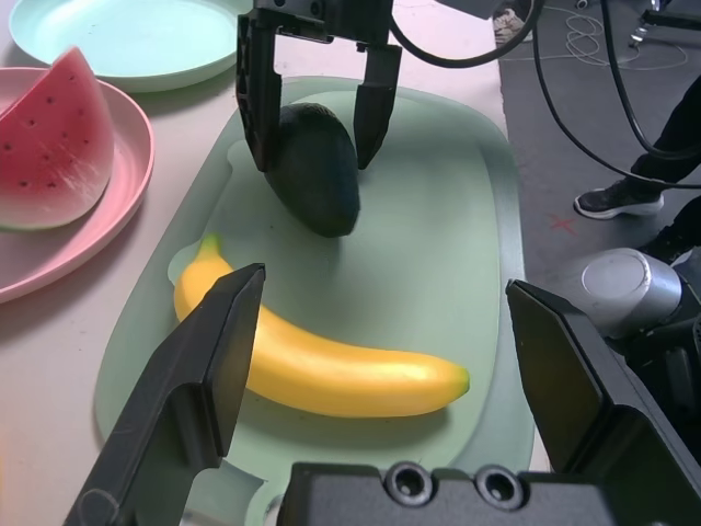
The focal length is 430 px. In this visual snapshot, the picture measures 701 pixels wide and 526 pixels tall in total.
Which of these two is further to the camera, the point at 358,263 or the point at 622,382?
the point at 358,263

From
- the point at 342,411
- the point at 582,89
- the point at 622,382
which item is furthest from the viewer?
the point at 582,89

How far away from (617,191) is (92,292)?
57.29 inches

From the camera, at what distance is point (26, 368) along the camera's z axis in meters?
0.21

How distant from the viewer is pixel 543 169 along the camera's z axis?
57.44 inches

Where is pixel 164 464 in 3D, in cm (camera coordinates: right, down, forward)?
(-3.2, 3.4, 7.3)

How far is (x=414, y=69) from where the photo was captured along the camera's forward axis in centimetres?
39.0

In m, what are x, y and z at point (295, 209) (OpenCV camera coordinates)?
(-0.033, -0.033, 0.258)

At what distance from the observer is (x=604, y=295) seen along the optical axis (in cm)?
45.2

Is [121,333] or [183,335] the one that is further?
[121,333]

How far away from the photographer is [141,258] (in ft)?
0.83

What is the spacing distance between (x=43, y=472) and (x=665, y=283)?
0.51 meters

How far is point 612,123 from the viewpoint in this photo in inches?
63.48

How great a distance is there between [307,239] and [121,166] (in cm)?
13.2

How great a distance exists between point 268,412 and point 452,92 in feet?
0.99

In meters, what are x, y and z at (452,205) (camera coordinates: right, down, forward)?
(0.069, -0.040, 0.290)

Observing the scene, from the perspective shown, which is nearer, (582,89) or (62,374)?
(62,374)

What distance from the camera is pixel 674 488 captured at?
6.8 centimetres

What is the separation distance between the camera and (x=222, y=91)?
0.34 metres

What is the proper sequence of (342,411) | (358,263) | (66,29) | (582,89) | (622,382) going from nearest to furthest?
1. (622,382)
2. (342,411)
3. (358,263)
4. (66,29)
5. (582,89)

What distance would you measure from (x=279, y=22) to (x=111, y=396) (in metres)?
0.21

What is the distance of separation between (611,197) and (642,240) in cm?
15.5

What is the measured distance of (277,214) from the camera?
0.903ft
